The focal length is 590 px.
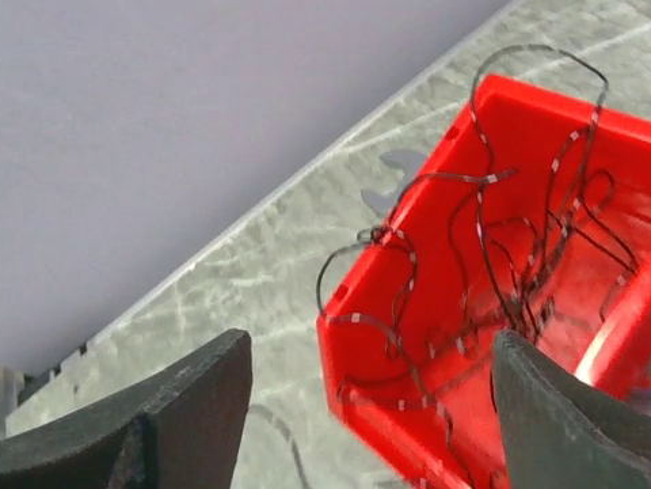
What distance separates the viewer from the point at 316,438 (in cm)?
33.3

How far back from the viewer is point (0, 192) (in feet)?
1.362

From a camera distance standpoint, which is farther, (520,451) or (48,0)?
(48,0)

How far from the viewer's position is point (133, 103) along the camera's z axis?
40.7cm

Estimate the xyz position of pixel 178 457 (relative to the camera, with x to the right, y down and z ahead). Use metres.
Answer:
(-0.025, 0.036, 0.101)

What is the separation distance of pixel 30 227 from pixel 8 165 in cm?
5.3

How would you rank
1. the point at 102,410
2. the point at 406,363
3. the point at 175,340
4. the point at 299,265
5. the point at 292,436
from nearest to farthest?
the point at 102,410, the point at 406,363, the point at 292,436, the point at 299,265, the point at 175,340

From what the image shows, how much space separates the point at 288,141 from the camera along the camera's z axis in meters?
0.469

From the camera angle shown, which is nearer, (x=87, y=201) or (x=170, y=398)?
(x=170, y=398)

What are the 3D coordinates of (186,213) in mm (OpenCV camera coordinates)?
(-108, -24, 480)

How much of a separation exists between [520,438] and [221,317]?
12.73 inches

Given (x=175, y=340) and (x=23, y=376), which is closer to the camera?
(x=175, y=340)

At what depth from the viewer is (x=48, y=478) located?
6.5 centimetres

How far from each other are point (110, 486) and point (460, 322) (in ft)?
0.827

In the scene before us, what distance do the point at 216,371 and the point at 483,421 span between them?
0.647ft

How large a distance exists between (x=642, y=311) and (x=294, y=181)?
11.72 inches

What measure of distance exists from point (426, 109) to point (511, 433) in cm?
31.8

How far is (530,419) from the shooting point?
102 millimetres

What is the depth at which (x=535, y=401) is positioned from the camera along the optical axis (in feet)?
0.330

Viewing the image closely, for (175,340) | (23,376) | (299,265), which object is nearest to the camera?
(299,265)

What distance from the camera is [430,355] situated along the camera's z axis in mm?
311

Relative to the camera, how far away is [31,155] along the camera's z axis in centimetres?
40.5

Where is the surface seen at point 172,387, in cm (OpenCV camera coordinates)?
(-2.6, 2.5, 10.5)
